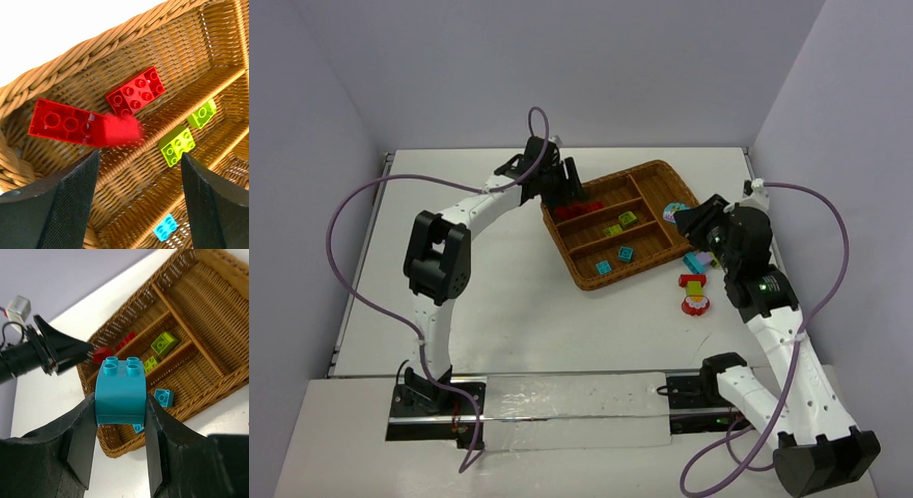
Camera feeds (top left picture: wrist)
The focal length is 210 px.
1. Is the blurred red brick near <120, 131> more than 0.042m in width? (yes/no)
No.
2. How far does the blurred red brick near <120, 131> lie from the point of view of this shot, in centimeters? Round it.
Approx. 20cm.
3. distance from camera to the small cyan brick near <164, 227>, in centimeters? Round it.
Approx. 28cm.
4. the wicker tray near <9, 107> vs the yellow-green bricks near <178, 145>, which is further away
The yellow-green bricks.
